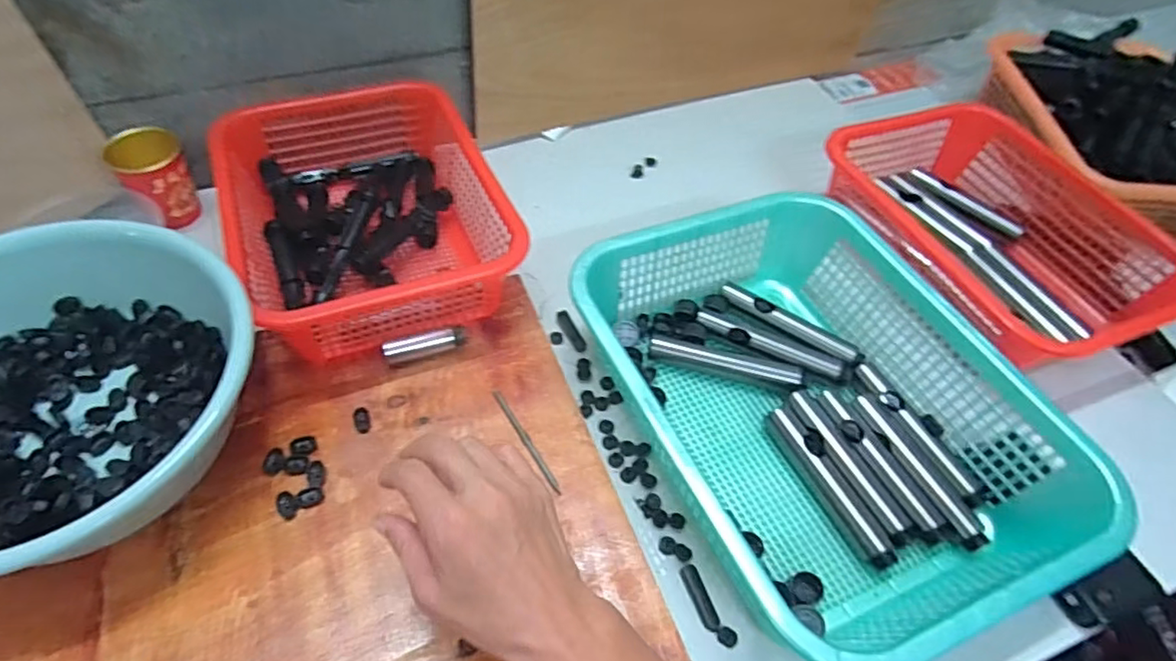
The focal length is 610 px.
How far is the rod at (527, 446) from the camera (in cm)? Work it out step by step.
Edges: (495, 391), (559, 494)
Actual size ≈ 10.6 cm
Size in the image = sqrt((559 - 495)^2 + (494 - 391)^2) = 121 px
Distance = focal length * actual size / size in the image = 610 * 10.6 / 121 = 53.4 cm
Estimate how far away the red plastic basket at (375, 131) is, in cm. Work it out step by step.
Edges: (226, 262), (505, 190)
Actual size ≈ 29.4 cm
Size in the image = sqrt((505 - 226)^2 + (262 - 190)^2) = 288 px
Distance = focal length * actual size / size in the image = 610 * 29.4 / 288 = 62.3 cm
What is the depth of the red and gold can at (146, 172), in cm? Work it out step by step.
Edges: (125, 130), (193, 223)
Actual size ≈ 12.3 cm
Size in the image = sqrt((193 - 125)^2 + (223 - 130)^2) = 115 px
Distance = focal length * actual size / size in the image = 610 * 12.3 / 115 = 65.2 cm
